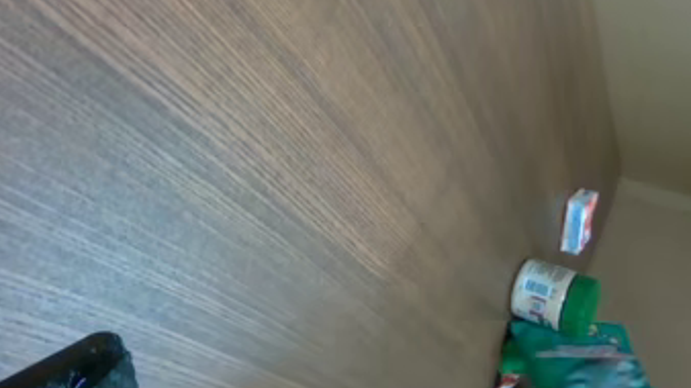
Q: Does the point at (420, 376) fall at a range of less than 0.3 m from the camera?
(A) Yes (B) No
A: (B)
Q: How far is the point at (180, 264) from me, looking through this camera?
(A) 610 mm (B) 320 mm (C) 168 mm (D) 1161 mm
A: (B)
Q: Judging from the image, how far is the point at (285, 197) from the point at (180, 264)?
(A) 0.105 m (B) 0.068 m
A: (B)
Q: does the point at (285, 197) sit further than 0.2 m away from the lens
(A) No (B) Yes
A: (B)
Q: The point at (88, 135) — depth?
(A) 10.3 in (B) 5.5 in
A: (A)
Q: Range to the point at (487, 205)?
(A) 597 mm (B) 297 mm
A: (A)
